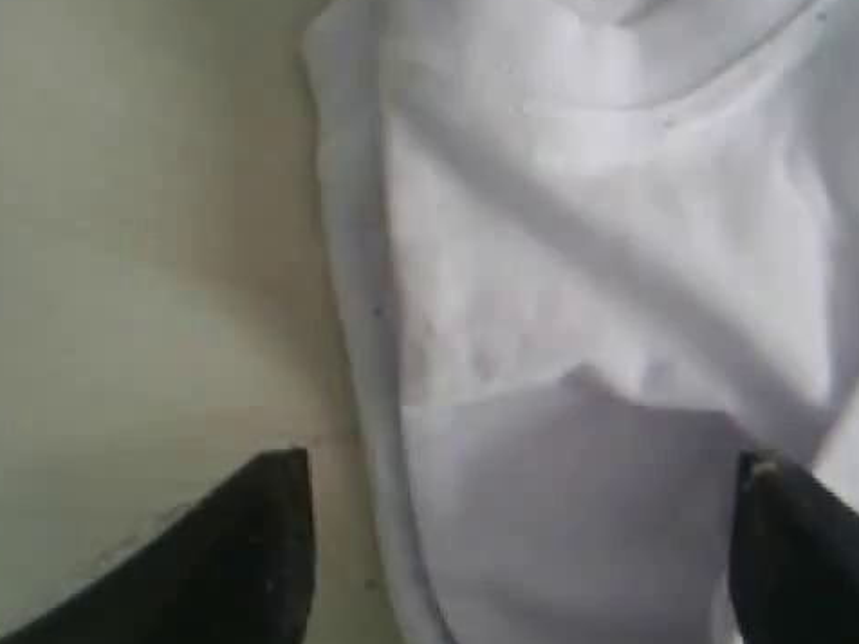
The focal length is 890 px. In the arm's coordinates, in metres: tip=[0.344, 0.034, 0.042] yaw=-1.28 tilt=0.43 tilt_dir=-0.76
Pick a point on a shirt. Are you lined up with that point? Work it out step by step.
Shirt: pixel (668, 211)
Where the gripper would land: (442, 424)
Offset right in the image ≈ 0.042 m
Offset up in the image ≈ 0.038 m
Image right, in the arm's axes = (cos(yaw), sin(yaw)) = (cos(-1.28), sin(-1.28)) = (0.287, -0.958)
Image up, in the arm's axes = (-sin(yaw), cos(yaw)) = (0.958, 0.287)
Move = offset right × image right + offset up × image up = 0.042 × (0.287, -0.958) + 0.038 × (0.958, 0.287) = (0.048, -0.029) m
New position = tip + move = (0.344, 0.034) + (0.048, -0.029) = (0.392, 0.005) m
Length of the move = √(0.048² + (-0.029)²) = 0.056 m
Lined up (within 0.02 m)? 0.056 ≥ 0.02, so no
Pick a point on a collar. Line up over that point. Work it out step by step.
Collar: pixel (740, 13)
Where the gripper would land: (442, 424)
Offset right in the image ≈ 0.060 m
Offset up in the image ≈ 0.074 m
Image right, in the arm's axes = (cos(yaw), sin(yaw)) = (cos(-1.28), sin(-1.28)) = (0.287, -0.958)
Image up, in the arm's axes = (-sin(yaw), cos(yaw)) = (0.958, 0.287)
Move = offset right × image right + offset up × image up = 0.060 × (0.287, -0.958) + 0.074 × (0.958, 0.287) = (0.088, -0.036) m
New position = tip + move = (0.344, 0.034) + (0.088, -0.036) = (0.432, -0.002) m
Length of the move = √(0.088² + (-0.036)²) = 0.095 m
Already lined up (within 0.02 m)? 0.095 ≥ 0.02, so no
